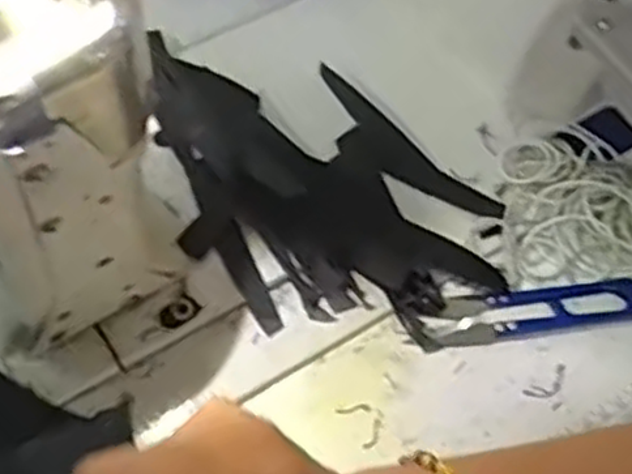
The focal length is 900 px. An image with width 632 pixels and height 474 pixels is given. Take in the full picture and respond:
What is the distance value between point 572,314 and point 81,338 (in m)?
0.229

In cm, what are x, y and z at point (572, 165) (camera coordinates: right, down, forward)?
(13.1, -3.6, 46.1)

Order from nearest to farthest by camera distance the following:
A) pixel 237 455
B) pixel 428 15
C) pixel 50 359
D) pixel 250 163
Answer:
1. pixel 237 455
2. pixel 50 359
3. pixel 250 163
4. pixel 428 15

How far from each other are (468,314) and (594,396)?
7.0 cm

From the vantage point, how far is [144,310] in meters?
0.408

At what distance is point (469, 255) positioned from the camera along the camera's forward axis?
43.7 centimetres

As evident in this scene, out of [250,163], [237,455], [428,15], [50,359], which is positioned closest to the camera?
[237,455]

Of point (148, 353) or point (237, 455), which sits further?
point (148, 353)

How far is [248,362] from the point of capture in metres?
0.411

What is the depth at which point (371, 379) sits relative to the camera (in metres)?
0.413

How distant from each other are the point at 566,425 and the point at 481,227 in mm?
105

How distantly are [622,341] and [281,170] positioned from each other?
0.595ft

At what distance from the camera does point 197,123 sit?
0.442 m

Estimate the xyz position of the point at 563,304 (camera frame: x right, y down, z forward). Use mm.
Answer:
(120, 33, 431)

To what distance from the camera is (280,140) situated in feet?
1.481

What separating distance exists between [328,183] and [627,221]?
15.1 centimetres

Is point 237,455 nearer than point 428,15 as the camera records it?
Yes

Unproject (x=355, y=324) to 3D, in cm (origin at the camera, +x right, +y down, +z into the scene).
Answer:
(1.9, 4.2, 42.5)

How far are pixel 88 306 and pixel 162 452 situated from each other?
0.155 m

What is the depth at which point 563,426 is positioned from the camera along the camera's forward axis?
0.401 meters

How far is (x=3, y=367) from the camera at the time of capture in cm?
39.1

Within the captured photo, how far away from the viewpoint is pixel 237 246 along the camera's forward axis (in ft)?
1.389

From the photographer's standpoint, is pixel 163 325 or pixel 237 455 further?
pixel 163 325
